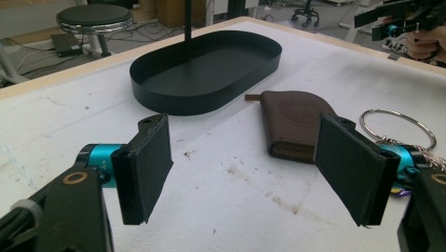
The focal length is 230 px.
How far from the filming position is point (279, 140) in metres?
0.23

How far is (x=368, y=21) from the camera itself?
0.41 m

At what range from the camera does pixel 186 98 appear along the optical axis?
27.6 cm

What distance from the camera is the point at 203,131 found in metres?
0.27

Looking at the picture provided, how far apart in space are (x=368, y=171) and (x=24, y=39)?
249.0 cm

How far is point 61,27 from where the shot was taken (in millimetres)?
955

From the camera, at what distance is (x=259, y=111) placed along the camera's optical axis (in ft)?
1.02

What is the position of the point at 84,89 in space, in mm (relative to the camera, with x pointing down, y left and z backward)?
(-52, 197, -324)

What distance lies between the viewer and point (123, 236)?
17.3cm

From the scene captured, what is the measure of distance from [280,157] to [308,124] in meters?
0.05

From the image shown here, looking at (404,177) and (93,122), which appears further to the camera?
(93,122)

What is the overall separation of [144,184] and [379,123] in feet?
1.10

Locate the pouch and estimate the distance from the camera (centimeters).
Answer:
(292, 122), 25.2 centimeters

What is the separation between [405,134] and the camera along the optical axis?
295 millimetres

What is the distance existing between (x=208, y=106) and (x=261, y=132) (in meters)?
0.07

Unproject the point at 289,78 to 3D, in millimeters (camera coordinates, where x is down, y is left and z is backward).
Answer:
(-83, -116, -396)

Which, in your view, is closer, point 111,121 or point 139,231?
point 139,231

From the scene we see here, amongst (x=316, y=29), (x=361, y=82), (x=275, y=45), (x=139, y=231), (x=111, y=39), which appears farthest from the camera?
(x=316, y=29)
